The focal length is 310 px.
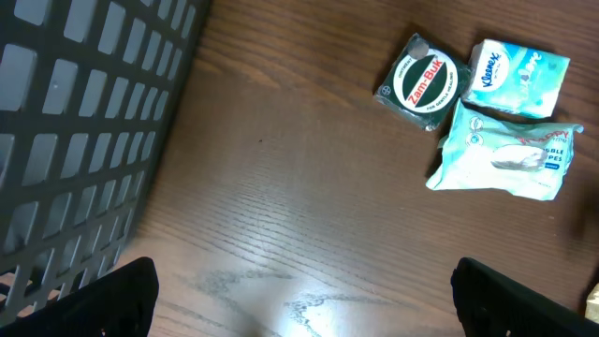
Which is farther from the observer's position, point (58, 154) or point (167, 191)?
point (167, 191)

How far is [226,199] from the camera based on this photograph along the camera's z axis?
311mm

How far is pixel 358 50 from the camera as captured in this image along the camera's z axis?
0.956 ft

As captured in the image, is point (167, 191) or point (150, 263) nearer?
point (150, 263)

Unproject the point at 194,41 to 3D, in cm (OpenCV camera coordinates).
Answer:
(-10.2, -12.0, 28.5)

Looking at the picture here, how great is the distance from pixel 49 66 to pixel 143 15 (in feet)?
0.235

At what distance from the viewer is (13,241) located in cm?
14.6

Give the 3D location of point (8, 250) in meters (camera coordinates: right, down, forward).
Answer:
(-0.142, 0.039, 0.146)

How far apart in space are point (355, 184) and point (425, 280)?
121mm

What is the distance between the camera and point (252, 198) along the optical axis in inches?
12.19

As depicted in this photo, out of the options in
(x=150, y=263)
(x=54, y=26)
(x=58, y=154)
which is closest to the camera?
(x=150, y=263)

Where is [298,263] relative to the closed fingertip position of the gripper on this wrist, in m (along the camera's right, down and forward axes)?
(-0.003, 0.063, 0.218)

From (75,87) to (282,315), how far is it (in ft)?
0.897

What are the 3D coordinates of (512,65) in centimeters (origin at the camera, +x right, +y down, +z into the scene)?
(18.0, -8.8, 25.7)

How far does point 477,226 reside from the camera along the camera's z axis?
299 millimetres

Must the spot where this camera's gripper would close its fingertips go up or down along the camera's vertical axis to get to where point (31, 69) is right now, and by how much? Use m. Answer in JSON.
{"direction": "up", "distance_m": 0.074}

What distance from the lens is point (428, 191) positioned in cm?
29.9

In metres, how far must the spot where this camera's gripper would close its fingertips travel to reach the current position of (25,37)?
0.136

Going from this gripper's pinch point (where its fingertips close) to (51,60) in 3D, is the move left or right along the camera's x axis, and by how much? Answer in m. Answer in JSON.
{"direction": "left", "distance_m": 0.107}

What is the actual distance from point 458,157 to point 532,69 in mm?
94

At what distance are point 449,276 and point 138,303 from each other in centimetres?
30.1

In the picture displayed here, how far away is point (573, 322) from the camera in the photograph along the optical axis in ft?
0.198

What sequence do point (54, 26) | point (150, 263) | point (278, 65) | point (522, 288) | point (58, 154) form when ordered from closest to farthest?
1. point (522, 288)
2. point (150, 263)
3. point (54, 26)
4. point (58, 154)
5. point (278, 65)

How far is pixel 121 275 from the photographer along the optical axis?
81mm

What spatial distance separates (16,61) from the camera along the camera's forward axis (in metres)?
0.115

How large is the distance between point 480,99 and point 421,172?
0.271ft
